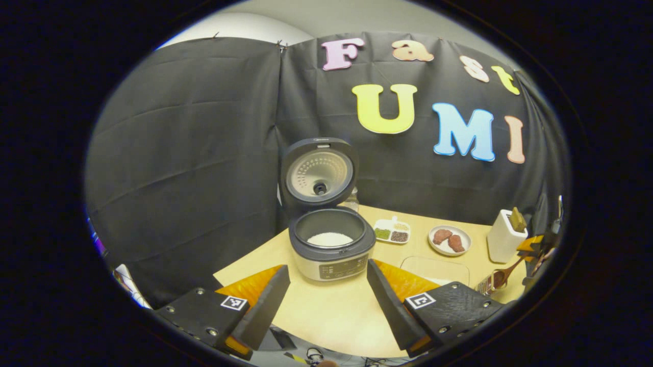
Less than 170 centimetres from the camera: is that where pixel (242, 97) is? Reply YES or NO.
YES
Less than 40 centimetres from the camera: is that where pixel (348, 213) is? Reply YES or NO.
NO
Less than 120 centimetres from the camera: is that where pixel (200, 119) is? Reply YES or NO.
YES
